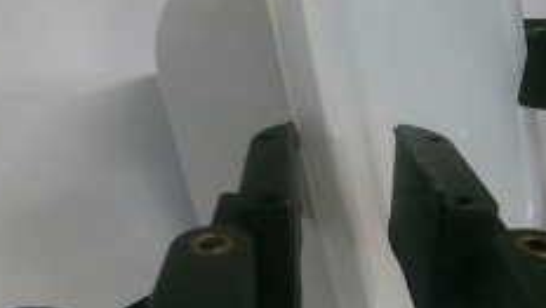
What's the length of the vector from the surface at x=455, y=295 to the surface at x=363, y=205?
(A) 34.3 cm
(B) 16.2 cm
(C) 7.7 cm
(D) 3.6 cm
Answer: (D) 3.6 cm
Estimate, in the real 3D scene, the distance from the surface at x=12, y=262 to the surface at x=100, y=97.
(A) 9.5 cm
(B) 5.5 cm
Answer: (B) 5.5 cm
which is deeper the surface at x=500, y=27 or the surface at x=363, y=205
(A) the surface at x=500, y=27
(B) the surface at x=363, y=205
Answer: (A) the surface at x=500, y=27
Could you estimate how far the surface at x=100, y=97 is from the camera?
(A) 9.9 cm
(B) 16.2 cm
(C) 6.0 cm
Answer: (B) 16.2 cm
How far into the scene is the surface at x=5, y=245, counting from the camera?
(A) 13.3 cm
(B) 6.5 cm
(C) 27.3 cm
Answer: (A) 13.3 cm
